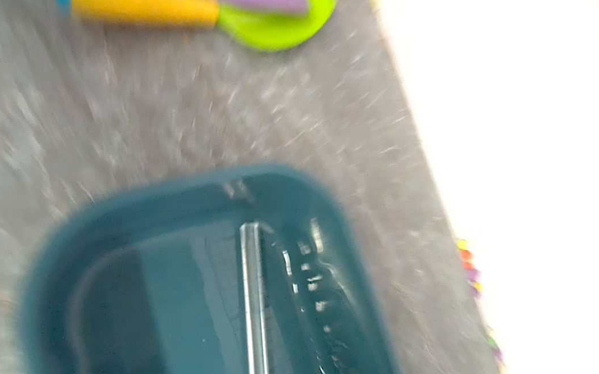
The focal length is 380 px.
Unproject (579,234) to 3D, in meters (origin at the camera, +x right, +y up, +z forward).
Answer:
(0.224, -0.036, 0.300)

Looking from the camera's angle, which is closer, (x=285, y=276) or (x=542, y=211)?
(x=285, y=276)

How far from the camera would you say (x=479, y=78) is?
0.343 m

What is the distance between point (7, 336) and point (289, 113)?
0.729ft

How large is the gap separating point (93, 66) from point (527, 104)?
1.063 ft

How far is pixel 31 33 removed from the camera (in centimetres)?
23.5

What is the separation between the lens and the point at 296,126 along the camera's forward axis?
12.29 inches

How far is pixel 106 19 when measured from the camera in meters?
0.260

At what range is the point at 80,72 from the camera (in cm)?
24.2

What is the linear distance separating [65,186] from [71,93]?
5.4 cm

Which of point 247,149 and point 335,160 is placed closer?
point 247,149

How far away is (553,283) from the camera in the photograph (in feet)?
1.047

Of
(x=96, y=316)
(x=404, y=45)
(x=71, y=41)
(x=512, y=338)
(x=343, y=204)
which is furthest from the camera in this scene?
(x=404, y=45)

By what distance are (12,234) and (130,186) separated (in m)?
0.063

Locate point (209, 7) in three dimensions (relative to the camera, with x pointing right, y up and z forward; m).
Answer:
(-0.064, 0.119, 0.285)

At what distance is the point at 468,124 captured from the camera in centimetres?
35.6

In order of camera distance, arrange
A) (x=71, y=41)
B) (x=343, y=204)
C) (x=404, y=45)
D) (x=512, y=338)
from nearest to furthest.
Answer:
(x=71, y=41) → (x=343, y=204) → (x=512, y=338) → (x=404, y=45)

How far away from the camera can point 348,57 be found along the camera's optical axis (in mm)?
365

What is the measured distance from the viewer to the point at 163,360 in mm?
213

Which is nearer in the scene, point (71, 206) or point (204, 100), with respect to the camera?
point (71, 206)

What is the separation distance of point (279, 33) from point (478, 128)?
0.193 metres

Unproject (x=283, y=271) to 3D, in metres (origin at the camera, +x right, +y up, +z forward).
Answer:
(-0.010, -0.054, 0.260)

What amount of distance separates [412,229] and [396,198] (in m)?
0.030
